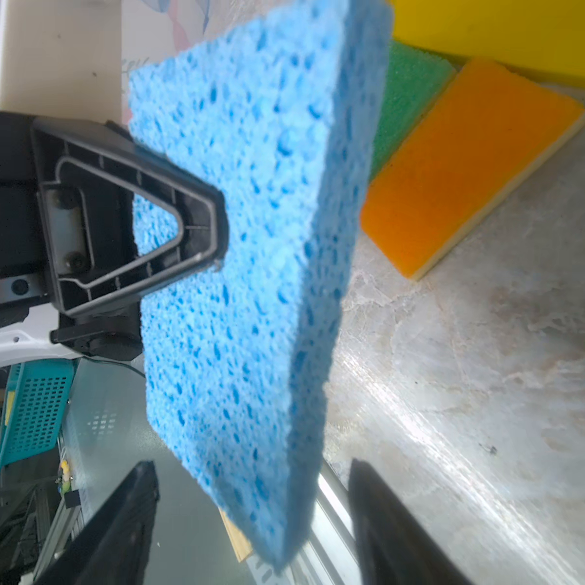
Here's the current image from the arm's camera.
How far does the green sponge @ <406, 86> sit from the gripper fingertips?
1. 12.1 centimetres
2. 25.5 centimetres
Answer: 2. 25.5 centimetres
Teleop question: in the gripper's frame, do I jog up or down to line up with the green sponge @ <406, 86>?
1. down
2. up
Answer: 2. up
